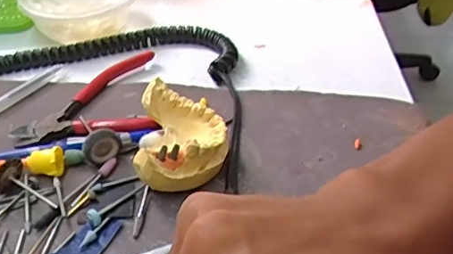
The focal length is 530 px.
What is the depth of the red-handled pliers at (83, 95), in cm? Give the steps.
Edge pixels: (16, 146), (154, 54)
Real size across the line of sight ≈ 12.4 cm
Size in pixels = √((154 − 16)² + (146 − 54)²) = 166 px
Depth = focal length × real size / size in pixels = 530 × 12.4 / 166 = 39.6 cm
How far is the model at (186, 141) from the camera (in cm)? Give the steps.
Edge pixels: (159, 77), (159, 191)
Real size across the line of sight ≈ 7.1 cm
Size in pixels = 191 − 77 = 114 px
Depth = focal length × real size / size in pixels = 530 × 7.1 / 114 = 33.0 cm
